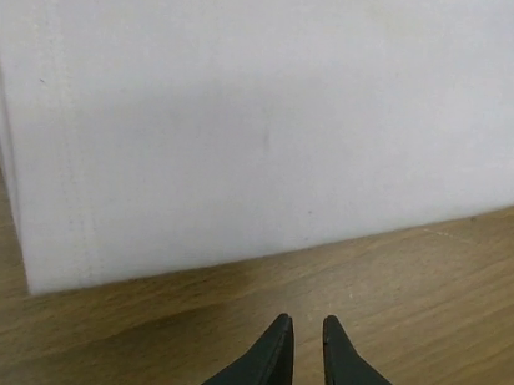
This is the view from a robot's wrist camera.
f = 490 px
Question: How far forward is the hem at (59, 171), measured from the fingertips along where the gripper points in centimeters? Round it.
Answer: 3 centimetres

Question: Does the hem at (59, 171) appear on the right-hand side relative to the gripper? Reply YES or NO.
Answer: NO

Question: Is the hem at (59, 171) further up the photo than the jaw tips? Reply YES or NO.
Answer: YES

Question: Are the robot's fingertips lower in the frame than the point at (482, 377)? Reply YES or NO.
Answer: NO

